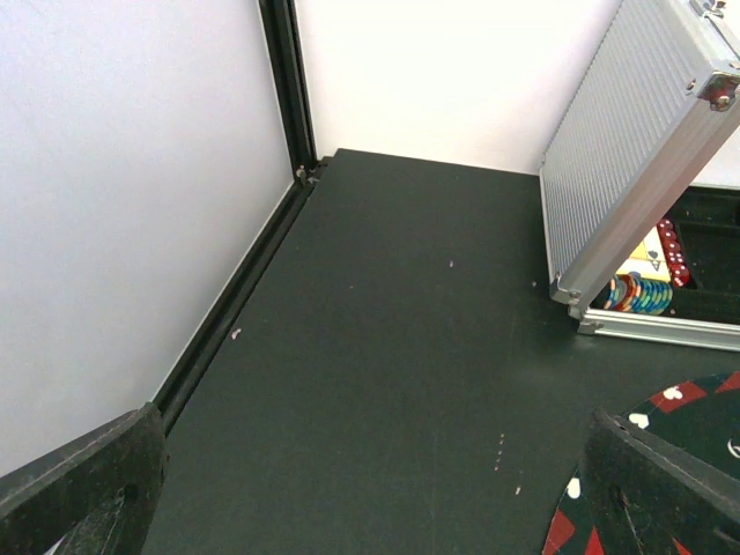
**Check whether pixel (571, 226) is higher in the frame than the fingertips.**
Yes.

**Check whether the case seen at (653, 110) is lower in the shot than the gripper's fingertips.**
No.

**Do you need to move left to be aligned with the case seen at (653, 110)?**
No.

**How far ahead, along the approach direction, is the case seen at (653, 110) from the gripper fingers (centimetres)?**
Approx. 24.1 centimetres.

